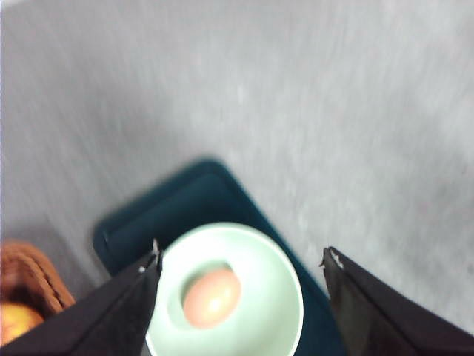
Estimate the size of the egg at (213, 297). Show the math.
Real size ≈ 6.1 cm
Edges: (185, 315), (239, 282)
Size in the image = sqrt((239 - 185)^2 + (315 - 282)^2) = 63 px
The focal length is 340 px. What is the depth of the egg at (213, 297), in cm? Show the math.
Depth = focal length * real size / size in the image = 340 * 6.1 / 63 = 32.9 cm
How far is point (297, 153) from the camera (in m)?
0.430
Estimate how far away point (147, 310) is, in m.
0.109
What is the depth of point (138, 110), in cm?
42.1
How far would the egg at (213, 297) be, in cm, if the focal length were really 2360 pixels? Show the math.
Depth = focal length * real size / size in the image = 2360 * 6.1 / 63 = 228.5 cm
